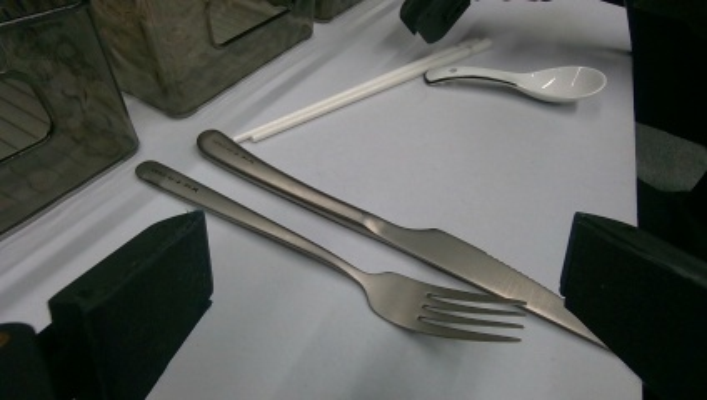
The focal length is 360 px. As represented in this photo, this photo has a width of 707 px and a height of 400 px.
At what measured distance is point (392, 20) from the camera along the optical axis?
0.34 metres

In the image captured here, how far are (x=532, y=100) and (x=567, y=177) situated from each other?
3.29 inches

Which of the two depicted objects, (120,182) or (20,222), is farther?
(120,182)

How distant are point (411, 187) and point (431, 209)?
18 millimetres

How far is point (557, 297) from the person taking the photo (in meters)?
0.17

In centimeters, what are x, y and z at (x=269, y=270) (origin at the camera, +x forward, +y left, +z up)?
(16.1, 3.8, -3.2)

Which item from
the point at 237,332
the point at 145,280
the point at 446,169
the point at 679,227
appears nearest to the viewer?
the point at 145,280

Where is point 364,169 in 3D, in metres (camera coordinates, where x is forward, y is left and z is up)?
(0.210, -0.006, 0.018)

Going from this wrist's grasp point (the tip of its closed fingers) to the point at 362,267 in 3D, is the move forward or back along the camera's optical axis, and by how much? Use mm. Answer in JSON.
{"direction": "forward", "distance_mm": 55}

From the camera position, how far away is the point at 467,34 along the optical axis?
34.3 centimetres

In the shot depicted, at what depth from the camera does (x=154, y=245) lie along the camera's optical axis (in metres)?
0.07

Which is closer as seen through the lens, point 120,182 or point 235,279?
point 235,279

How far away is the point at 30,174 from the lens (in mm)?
154

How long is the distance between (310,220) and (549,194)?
0.14 metres

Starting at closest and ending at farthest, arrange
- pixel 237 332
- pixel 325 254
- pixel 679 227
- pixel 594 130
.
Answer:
pixel 237 332 → pixel 325 254 → pixel 594 130 → pixel 679 227

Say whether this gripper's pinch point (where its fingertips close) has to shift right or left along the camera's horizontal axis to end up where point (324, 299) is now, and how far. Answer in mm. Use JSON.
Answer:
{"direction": "left", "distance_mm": 22}

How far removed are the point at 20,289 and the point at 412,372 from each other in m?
0.16

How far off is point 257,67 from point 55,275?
0.18 m

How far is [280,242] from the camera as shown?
6.69 inches

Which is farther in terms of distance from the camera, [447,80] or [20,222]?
[447,80]

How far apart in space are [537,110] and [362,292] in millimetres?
207

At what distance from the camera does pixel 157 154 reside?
7.79 inches

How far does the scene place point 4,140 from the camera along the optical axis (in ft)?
0.62

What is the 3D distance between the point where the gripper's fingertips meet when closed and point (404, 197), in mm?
89

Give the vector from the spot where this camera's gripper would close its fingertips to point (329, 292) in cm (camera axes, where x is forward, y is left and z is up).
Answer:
(4.5, 2.0, -3.3)

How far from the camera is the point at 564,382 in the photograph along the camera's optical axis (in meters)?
0.14

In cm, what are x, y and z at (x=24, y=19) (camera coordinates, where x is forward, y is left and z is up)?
(12.9, 11.8, 6.5)
